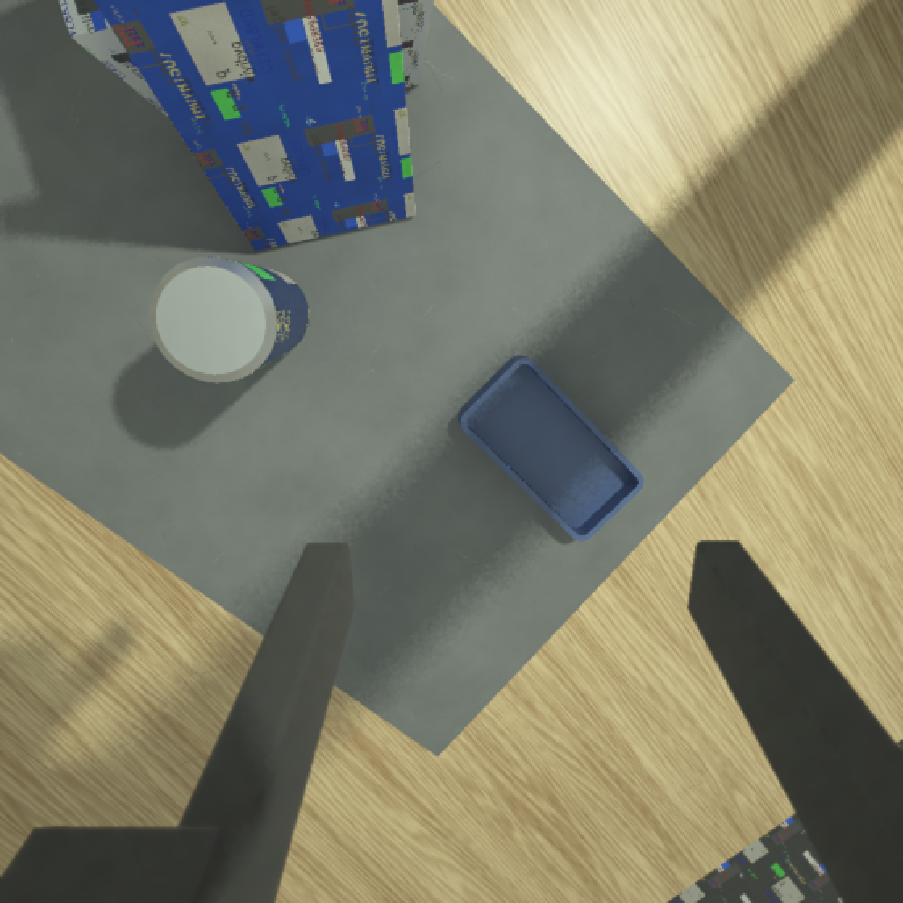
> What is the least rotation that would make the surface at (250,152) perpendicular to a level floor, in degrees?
22
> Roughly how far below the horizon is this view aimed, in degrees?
75
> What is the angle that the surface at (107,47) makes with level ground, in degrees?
90
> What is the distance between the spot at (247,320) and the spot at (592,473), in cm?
26
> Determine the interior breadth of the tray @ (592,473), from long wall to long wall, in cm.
5
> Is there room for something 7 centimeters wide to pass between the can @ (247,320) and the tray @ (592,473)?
Yes
